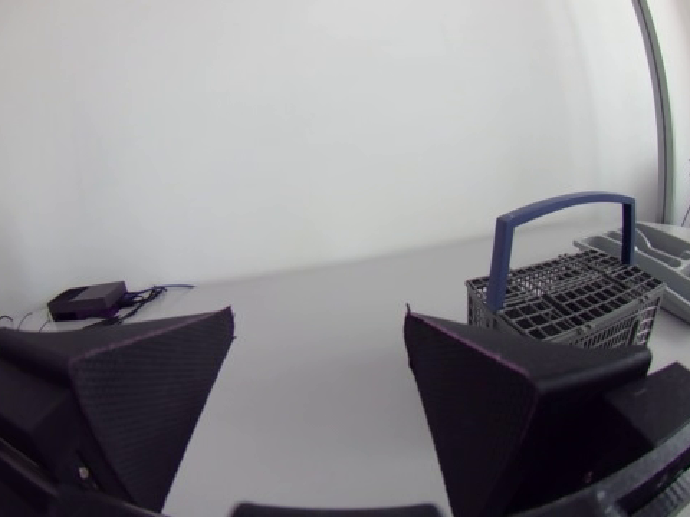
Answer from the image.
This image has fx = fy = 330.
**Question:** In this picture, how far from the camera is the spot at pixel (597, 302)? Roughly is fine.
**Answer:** about 25 centimeters

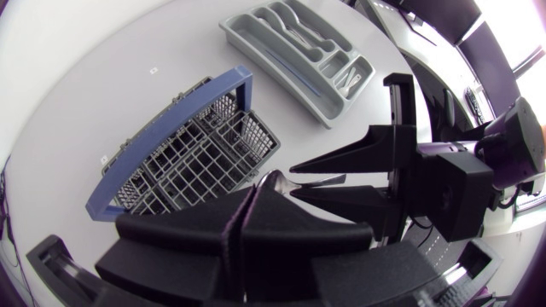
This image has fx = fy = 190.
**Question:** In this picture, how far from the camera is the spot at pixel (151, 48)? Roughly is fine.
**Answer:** about 41 centimeters

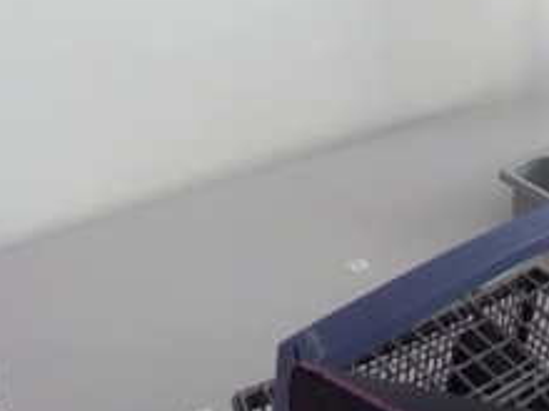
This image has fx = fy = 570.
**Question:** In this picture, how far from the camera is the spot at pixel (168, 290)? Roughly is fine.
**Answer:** about 57 centimeters

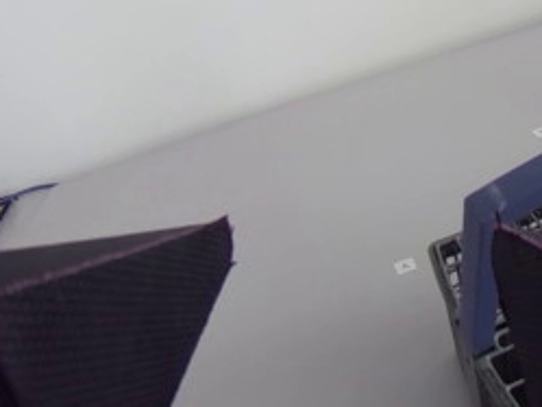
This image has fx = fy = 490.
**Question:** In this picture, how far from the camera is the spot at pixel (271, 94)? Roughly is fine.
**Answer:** about 74 centimeters

